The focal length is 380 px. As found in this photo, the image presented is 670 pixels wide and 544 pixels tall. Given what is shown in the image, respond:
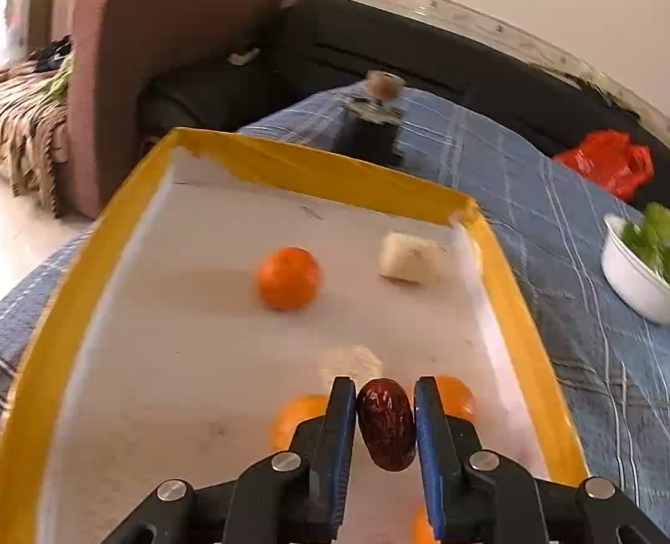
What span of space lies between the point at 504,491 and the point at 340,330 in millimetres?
146

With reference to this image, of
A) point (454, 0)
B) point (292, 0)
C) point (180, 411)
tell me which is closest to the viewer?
point (180, 411)

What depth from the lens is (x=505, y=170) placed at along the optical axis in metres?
0.45

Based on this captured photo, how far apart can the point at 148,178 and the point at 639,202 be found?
162.1 cm

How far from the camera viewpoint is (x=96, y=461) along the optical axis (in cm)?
11.9

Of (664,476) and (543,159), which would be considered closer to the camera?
(664,476)

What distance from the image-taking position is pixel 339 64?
4.372 ft

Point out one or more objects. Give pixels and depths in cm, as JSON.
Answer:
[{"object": "wrinkled red date", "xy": [386, 431], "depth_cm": 10.6}, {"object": "yellow-rimmed tray", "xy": [500, 269], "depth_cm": 22.3}, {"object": "small black box", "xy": [371, 133], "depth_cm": 33.1}]

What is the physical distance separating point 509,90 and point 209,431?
4.833 ft

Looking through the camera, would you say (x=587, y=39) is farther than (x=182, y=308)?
Yes

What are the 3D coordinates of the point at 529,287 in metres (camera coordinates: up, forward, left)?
(-0.011, 0.268, -0.152)

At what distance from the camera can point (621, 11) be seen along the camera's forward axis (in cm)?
93.2

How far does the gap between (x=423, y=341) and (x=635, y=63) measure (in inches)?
67.76

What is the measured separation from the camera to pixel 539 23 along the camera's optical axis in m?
1.14

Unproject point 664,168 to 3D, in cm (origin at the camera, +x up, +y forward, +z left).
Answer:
(44.9, 105.0, -130.4)

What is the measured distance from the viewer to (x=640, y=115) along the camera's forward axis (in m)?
1.15

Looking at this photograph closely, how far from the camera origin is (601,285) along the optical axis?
0.31m

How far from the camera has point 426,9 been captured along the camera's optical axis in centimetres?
128.4
